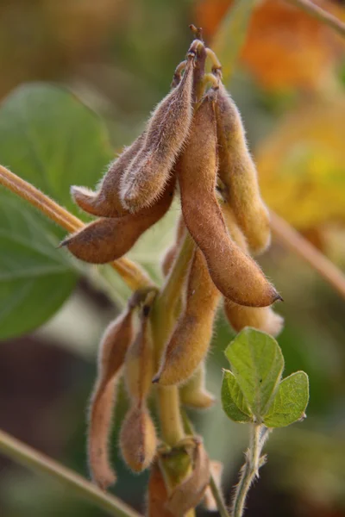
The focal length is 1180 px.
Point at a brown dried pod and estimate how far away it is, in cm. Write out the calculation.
Position in the image: (211, 220)
Opposite edges: (197, 109), (242, 304)
Size in the image = √((242 − 197)² + (304 − 109)²) = 200 px
Actual size ≈ 3.9 cm
Depth = focal length × actual size ÷ size in the image = 1180 × 3.9 ÷ 200 = 23.0 cm
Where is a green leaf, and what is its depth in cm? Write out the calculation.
Position in the image: (256, 368)
Opposite edges: (249, 327), (263, 415)
Size in the image = √((263 − 249)² + (415 − 327)²) = 89 px
Actual size ≈ 1.8 cm
Depth = focal length × actual size ÷ size in the image = 1180 × 1.8 ÷ 89 = 23.9 cm
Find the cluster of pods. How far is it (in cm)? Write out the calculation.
Position in the image: (214, 270)
Opposite edges: (162, 514), (207, 49)
Size in the image = √((207 − 162)² + (514 − 49)²) = 467 px
Actual size ≈ 9.7 cm
Depth = focal length × actual size ÷ size in the image = 1180 × 9.7 ÷ 467 = 24.5 cm
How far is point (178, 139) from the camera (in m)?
0.23
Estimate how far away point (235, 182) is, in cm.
24.5
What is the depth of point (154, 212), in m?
0.25
